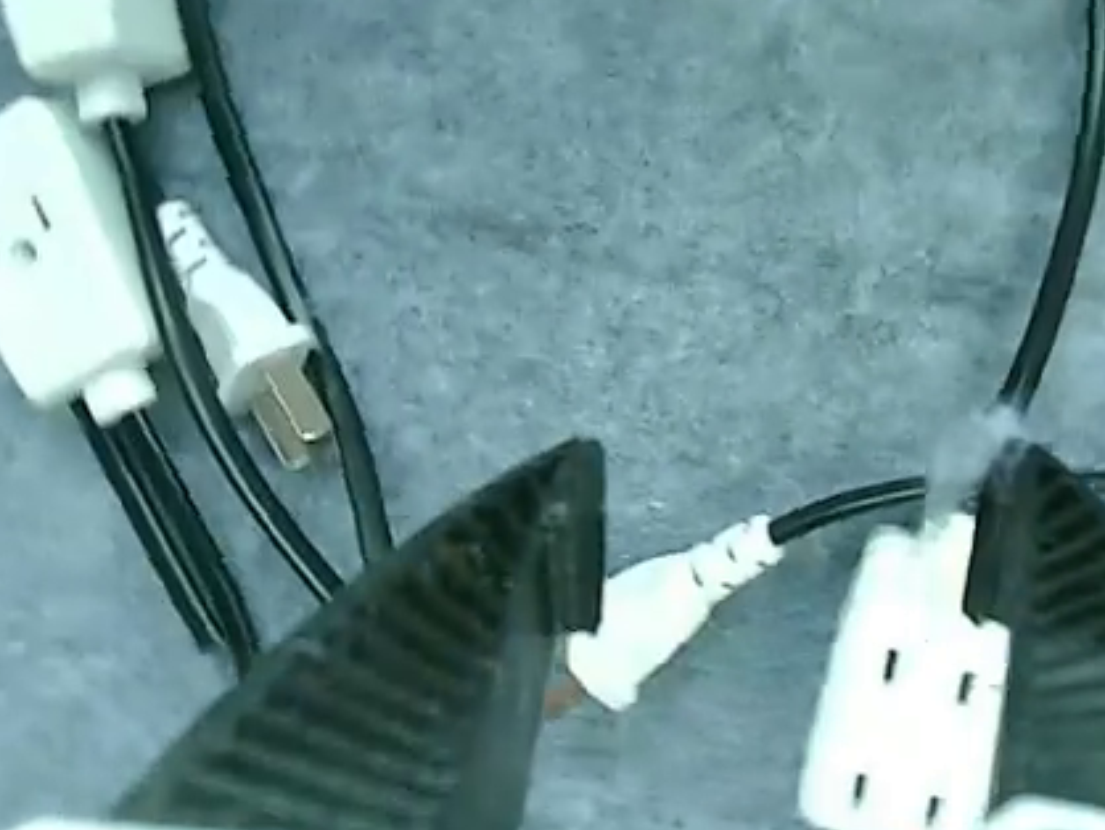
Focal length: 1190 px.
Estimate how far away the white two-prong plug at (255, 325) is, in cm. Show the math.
True size ≈ 1.5 cm
Edge pixels: (203, 345), (285, 315)
Apparent size = √((285 - 203)² + (345 - 315)²) = 87 px
Depth = focal length × true size / apparent size = 1190 × 1.5 / 87 = 20.5 cm
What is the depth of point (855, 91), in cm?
20.9
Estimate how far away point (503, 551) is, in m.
0.11
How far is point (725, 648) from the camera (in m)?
0.21
